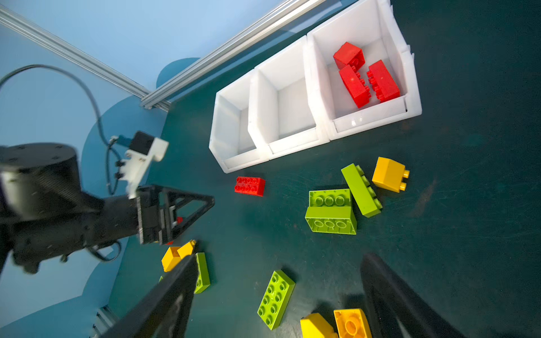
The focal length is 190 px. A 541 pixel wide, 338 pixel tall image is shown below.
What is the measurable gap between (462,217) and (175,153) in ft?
2.31

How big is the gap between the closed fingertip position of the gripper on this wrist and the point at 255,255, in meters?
0.28

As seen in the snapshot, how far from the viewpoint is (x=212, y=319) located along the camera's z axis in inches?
14.03

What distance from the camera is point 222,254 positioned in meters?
0.39

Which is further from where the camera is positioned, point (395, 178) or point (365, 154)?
point (365, 154)

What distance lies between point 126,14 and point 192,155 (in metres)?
0.39

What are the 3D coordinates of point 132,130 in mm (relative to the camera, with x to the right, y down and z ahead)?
(-531, -114, 733)

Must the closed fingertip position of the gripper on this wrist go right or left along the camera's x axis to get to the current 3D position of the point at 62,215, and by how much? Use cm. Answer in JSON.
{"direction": "left", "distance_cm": 24.2}

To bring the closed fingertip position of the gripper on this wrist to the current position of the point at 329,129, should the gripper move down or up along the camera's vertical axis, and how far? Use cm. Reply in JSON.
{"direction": "up", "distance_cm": 9.7}

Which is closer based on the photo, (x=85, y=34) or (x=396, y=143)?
(x=396, y=143)

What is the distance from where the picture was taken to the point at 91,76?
2.172ft

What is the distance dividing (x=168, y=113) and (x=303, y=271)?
0.80 metres

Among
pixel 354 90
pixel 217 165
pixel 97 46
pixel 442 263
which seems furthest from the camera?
pixel 97 46

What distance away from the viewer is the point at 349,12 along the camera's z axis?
295 mm

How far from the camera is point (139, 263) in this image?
56.5 cm

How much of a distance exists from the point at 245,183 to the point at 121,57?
64.2cm

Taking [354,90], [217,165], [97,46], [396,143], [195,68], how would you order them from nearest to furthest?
[396,143] < [354,90] < [217,165] < [195,68] < [97,46]

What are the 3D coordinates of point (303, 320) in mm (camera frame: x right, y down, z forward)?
(43, 188, 241)

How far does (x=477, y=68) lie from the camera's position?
0.800 feet

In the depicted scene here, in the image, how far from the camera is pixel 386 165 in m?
0.24

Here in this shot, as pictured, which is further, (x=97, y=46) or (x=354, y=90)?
(x=97, y=46)

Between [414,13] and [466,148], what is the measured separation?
23.3 cm

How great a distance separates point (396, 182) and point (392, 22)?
198 mm

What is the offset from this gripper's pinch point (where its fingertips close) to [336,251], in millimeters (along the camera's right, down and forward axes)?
(91, 69, 179)

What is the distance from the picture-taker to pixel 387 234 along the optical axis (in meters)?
0.24

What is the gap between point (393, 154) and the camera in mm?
270

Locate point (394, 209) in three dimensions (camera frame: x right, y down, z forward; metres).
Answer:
(0.163, 0.059, 0.249)
